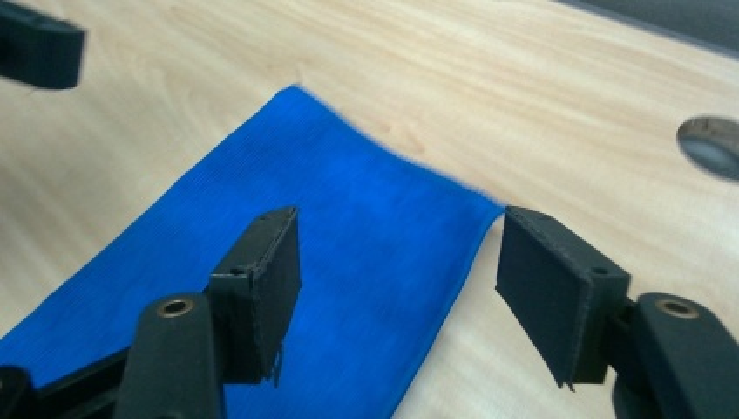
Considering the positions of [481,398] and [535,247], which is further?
[481,398]

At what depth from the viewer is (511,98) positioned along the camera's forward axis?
23.9cm

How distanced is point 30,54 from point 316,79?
158mm

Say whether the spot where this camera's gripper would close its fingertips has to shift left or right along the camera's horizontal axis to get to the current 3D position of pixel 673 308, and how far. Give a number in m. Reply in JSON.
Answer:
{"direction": "right", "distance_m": 0.041}

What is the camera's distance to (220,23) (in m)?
0.297

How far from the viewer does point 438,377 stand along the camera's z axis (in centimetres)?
15.5

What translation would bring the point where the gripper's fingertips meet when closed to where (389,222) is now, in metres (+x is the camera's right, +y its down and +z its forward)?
(0.002, 0.000, 0.079)

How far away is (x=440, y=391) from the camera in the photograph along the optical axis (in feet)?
0.499

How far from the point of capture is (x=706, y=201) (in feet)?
0.633

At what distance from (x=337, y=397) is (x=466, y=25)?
26.4 cm

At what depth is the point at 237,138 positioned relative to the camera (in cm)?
22.4

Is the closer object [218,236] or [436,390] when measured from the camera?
[436,390]

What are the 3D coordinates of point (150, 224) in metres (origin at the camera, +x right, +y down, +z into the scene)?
(-0.115, 0.008, 0.199)

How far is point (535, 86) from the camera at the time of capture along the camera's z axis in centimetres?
24.3

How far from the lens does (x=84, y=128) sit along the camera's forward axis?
0.242 meters

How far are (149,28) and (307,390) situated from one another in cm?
30.0

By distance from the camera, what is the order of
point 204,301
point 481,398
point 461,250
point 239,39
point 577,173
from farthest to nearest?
point 239,39 → point 577,173 → point 461,250 → point 481,398 → point 204,301

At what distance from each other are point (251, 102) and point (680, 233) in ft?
0.824

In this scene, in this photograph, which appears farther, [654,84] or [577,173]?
[654,84]

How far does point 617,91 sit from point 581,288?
0.228 meters

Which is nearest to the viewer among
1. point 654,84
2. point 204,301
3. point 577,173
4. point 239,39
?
point 204,301

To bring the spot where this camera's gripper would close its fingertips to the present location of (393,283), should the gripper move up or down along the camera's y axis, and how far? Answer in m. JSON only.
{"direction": "down", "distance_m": 0.028}

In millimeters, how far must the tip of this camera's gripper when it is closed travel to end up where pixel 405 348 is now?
69

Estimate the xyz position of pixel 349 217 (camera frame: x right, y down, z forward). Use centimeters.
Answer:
(-1.0, 0.4, 19.4)

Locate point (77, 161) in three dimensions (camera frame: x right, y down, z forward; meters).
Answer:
(-0.176, -0.029, 0.227)

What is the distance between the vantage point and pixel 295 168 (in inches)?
8.34

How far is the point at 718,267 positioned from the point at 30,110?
1.337ft
